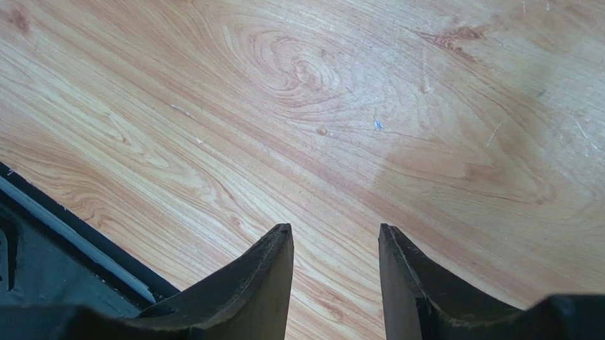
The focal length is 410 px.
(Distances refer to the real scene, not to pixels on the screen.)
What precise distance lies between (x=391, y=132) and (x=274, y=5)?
0.076 meters

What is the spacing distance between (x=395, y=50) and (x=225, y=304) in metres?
0.123

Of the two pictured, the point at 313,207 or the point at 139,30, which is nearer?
the point at 313,207

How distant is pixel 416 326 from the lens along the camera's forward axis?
72 millimetres

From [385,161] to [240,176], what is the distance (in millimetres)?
81

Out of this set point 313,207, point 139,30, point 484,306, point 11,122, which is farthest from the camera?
point 11,122

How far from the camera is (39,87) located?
0.280 m

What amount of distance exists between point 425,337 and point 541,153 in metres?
0.112

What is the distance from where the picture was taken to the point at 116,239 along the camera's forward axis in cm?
28.8

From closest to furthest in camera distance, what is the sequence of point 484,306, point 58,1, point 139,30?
point 484,306, point 139,30, point 58,1

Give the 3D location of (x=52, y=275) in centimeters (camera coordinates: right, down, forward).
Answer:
(-19.8, 8.5, 33.7)

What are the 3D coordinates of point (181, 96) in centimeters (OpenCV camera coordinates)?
(-6.3, -3.8, 22.4)

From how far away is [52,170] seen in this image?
0.983ft

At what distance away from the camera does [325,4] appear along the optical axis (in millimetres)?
172

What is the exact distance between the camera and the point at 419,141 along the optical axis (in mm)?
167

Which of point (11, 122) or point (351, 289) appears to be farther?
point (11, 122)

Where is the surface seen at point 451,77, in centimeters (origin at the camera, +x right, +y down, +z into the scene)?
(5.8, -3.5, 15.5)

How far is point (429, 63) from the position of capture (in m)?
0.157

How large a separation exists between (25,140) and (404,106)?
27.5 cm

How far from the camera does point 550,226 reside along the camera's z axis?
150 mm

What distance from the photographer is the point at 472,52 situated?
0.488ft

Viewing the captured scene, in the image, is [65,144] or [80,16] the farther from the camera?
[65,144]

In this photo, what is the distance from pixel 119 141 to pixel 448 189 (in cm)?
19.5
